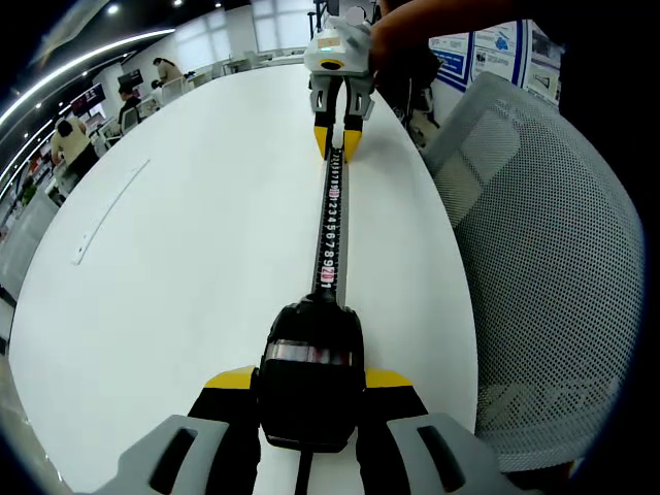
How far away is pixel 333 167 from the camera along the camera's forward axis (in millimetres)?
271

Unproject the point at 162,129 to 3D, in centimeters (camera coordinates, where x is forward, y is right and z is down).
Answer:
(53.9, -59.1, -48.9)

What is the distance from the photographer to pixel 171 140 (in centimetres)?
43.8

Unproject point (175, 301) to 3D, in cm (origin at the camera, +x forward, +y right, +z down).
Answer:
(18.8, -15.1, 4.2)

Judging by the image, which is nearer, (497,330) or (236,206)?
(497,330)

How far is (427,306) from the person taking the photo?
0.578 feet

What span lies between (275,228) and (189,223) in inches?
4.93

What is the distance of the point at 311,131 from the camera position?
0.356 meters

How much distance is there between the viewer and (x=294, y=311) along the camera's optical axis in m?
0.109

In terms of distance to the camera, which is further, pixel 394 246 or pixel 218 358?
pixel 394 246

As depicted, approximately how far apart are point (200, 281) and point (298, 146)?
0.844 ft

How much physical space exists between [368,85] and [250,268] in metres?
0.272

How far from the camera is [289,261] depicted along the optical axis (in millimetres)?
207

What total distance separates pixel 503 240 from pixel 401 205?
0.131 meters

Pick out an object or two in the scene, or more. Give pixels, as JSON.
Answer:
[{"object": "black tape measure case", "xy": [312, 371]}, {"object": "grey mesh chair", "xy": [548, 258]}]

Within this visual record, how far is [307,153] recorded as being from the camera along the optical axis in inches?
12.20

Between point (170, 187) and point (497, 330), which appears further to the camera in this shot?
point (170, 187)

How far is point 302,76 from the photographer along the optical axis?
0.723m
